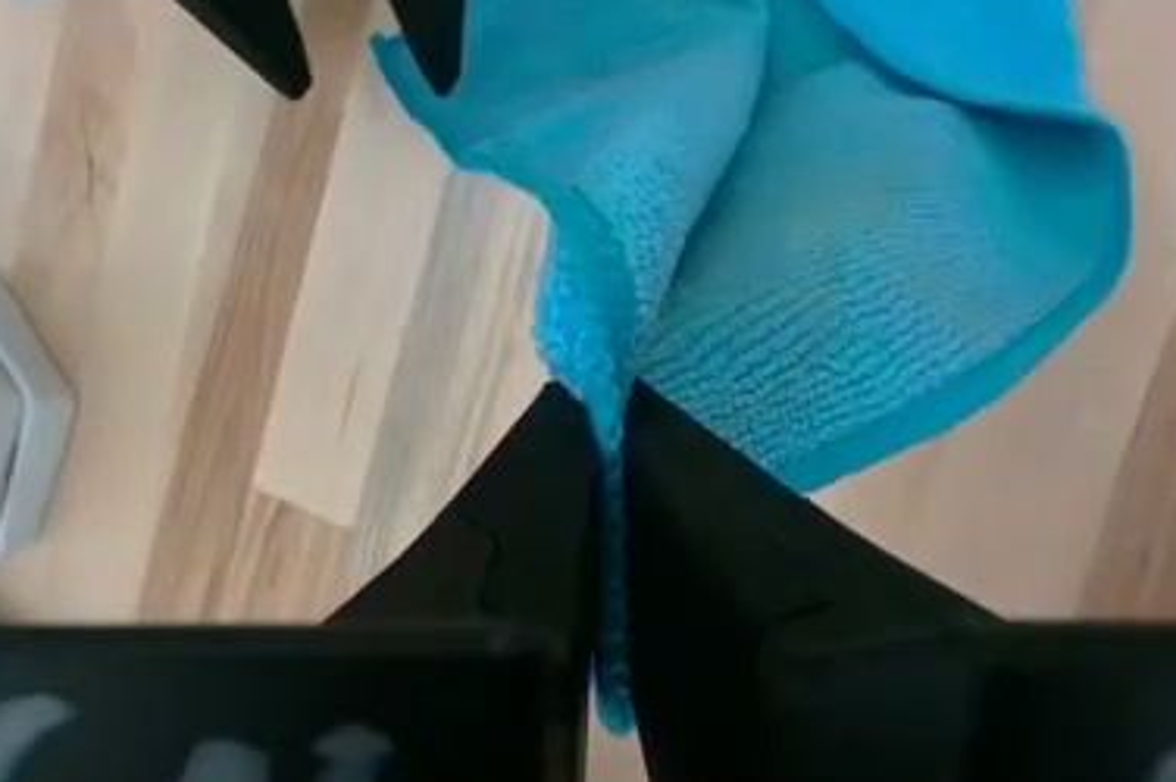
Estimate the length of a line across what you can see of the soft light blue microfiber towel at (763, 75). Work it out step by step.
Physical size ≈ 19.1 cm
Edges: (428, 125), (1075, 30)
Apparent size = sqrt((1075 - 428)^2 + (125 - 30)^2) = 654 px
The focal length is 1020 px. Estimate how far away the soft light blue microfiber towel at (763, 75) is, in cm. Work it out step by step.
Distance = focal length * physical size / apparent size = 1020 * 19.1 / 654 = 29.8 cm
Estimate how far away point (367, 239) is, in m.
0.357
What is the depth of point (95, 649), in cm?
3.5
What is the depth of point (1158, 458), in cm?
27.7
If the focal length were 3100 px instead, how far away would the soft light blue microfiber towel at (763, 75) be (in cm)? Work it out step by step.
Distance = focal length * physical size / apparent size = 3100 * 19.1 / 654 = 90.5 cm
